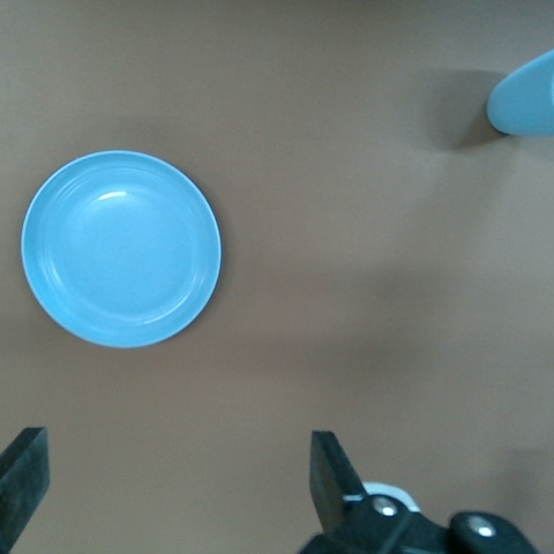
Input: If we only count the gripper's forward direction, how far is the blue plate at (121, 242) from the fingertips (mm)? No need to be exact. Reply in plain English.
Output: It's 307 millimeters.
Input: Find the left/right offset of the blue plate relative to the tips of the gripper. Report lengths in mm. No need to be exact. Reply in plain English.
Output: Roughly 80 millimeters to the left for the blue plate.
Input: In the wrist-mounted camera's frame, is an up or a down shift needed to point at the blue plate? Reply in plain English.
Output: Should be up.
